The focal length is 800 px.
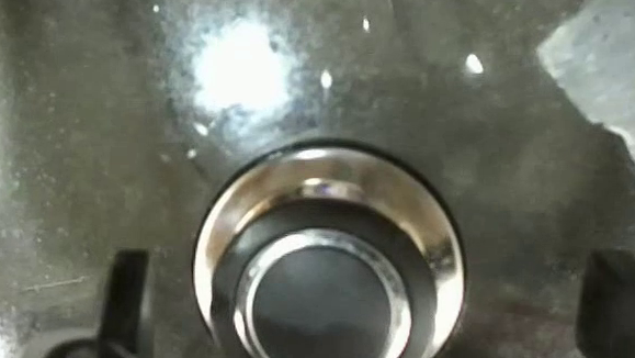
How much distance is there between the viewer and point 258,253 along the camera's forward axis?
159 mm

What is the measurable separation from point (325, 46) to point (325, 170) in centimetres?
8.8

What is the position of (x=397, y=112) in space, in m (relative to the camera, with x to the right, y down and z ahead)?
(0.024, -0.020, 0.254)

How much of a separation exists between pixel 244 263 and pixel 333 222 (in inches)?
0.78

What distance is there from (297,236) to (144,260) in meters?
0.031

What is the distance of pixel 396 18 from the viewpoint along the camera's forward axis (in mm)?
248

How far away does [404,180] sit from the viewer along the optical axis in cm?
17.5

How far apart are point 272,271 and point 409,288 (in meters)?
0.027

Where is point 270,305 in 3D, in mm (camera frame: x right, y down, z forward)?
(-10, 25, 160)

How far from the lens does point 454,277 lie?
17.6 cm

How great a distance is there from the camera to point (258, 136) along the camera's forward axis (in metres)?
0.258

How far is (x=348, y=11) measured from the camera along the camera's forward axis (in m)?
0.248

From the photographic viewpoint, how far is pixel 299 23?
0.249m

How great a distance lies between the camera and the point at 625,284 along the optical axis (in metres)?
0.153

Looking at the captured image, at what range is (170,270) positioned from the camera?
0.857ft

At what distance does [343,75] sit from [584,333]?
0.375ft

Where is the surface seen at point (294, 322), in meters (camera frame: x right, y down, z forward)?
(-0.005, 0.029, 0.161)

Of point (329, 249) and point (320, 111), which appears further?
point (320, 111)

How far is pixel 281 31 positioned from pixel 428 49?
4.5 cm
